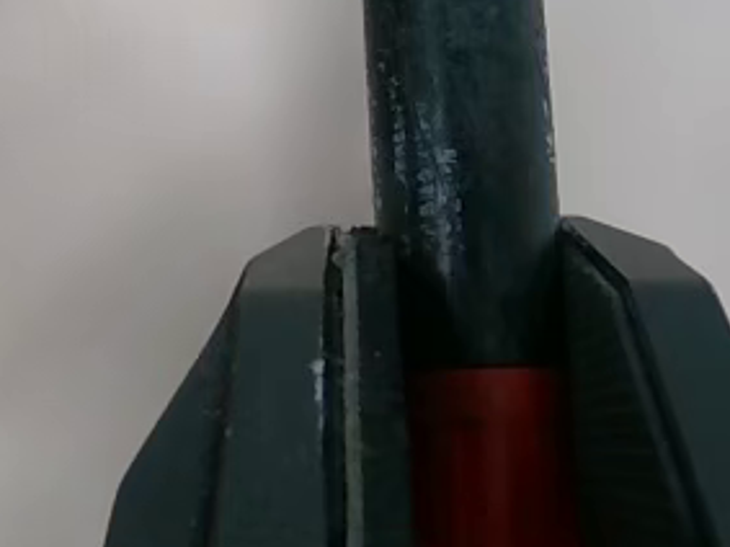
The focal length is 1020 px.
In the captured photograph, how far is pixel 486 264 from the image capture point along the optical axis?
0.284 ft

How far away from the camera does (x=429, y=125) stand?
8.9 centimetres

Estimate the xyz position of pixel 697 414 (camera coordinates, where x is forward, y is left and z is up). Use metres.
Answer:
(0.066, -0.021, -0.009)

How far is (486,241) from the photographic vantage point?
87mm

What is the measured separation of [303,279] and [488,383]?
0.058 ft

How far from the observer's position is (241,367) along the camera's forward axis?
0.229 ft

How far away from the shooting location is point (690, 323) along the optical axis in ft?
0.241

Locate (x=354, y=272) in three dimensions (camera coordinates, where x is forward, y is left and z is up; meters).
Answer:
(0.081, 0.001, 0.000)

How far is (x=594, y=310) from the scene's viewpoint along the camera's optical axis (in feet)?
0.263

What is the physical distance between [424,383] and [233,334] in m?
0.019

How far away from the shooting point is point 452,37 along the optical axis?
90mm

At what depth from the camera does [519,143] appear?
3.53 inches

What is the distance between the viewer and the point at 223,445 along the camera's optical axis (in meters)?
0.066

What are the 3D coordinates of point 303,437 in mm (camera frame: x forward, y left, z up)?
(65, 4, -10)
